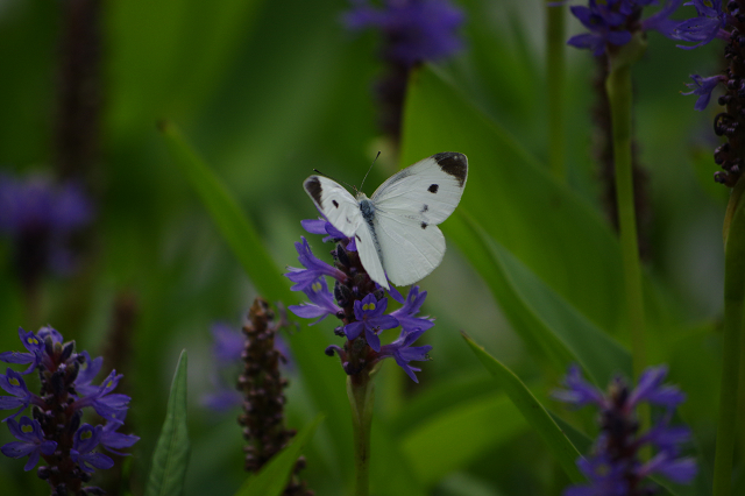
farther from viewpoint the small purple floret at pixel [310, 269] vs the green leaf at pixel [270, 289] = The green leaf.
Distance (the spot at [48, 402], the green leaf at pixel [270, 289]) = 0.097 m.
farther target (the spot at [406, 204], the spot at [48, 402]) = The spot at [406, 204].
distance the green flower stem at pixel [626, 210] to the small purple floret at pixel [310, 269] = 0.099 m.
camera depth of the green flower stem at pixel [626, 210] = 0.305 m.
